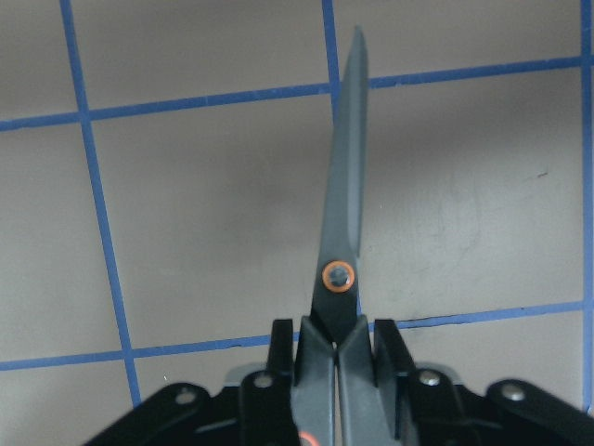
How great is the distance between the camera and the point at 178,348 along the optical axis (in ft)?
1.451

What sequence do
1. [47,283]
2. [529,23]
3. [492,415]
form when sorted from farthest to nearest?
[47,283], [529,23], [492,415]

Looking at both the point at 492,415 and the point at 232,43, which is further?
the point at 232,43

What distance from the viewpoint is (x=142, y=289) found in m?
0.434

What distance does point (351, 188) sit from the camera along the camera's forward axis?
15.4 cm

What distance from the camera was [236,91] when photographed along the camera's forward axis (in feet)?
1.342

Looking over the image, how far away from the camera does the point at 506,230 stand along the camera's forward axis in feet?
1.402

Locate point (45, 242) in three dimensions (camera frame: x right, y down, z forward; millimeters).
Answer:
(-254, 21, 428)

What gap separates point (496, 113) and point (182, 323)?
37.4cm

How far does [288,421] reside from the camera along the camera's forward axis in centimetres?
9.2

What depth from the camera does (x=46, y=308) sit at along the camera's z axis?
436 mm

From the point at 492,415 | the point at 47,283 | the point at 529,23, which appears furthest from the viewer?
the point at 47,283

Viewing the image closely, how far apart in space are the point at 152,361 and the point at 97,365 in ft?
0.187

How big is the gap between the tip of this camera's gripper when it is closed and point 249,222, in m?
0.279

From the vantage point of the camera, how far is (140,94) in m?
0.409

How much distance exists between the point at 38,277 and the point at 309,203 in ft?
0.929

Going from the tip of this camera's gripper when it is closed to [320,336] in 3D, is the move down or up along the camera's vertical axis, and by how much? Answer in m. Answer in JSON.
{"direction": "up", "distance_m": 0.019}

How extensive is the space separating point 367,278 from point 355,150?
29.2cm

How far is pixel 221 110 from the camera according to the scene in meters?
0.412

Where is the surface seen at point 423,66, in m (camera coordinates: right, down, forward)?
(0.116, -0.147, 0.407)

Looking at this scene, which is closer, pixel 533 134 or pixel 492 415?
pixel 492 415

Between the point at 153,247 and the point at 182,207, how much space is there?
0.050 metres

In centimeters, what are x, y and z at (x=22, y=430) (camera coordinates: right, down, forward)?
(-29.6, 22.2, 45.3)

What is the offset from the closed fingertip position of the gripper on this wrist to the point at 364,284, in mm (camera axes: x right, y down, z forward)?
(52, 5, 272)

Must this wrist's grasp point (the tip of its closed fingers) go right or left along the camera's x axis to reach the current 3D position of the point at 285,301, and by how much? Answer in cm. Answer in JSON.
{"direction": "left", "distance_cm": 2.8}

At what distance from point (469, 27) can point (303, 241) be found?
0.257m
